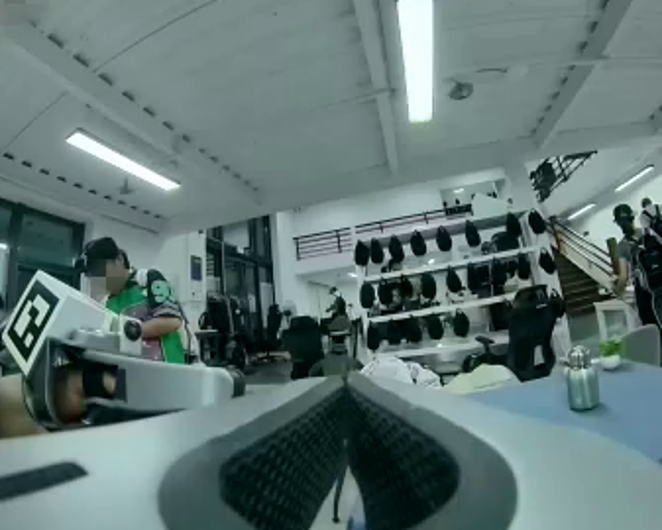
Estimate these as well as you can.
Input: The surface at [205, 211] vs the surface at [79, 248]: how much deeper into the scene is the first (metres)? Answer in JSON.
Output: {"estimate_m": 0.99}
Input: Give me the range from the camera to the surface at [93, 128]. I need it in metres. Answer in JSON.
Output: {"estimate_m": 2.04}
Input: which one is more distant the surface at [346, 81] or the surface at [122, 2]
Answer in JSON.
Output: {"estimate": "surface at [346, 81]"}
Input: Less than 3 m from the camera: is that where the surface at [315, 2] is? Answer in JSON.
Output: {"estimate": true}
